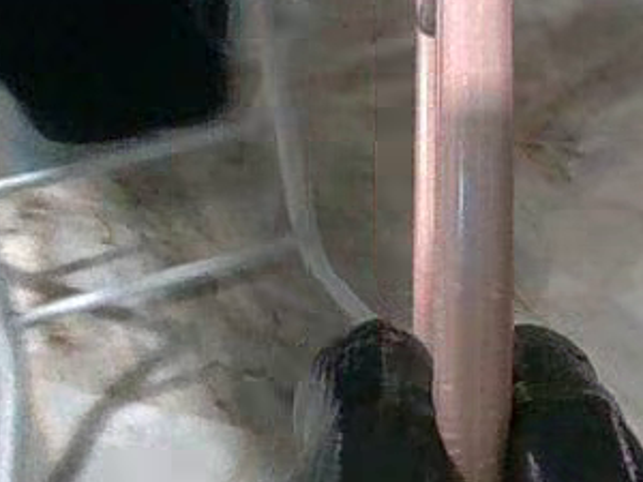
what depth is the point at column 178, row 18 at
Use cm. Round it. 38 centimetres.
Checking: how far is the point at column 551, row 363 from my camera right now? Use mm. 78 millimetres from the camera.
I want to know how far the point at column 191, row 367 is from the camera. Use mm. Estimated at 1000 millimetres.
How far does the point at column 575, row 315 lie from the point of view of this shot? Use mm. Around 1112 millimetres.
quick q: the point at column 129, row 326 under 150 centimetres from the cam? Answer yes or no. Yes
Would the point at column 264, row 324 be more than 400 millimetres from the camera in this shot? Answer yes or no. Yes
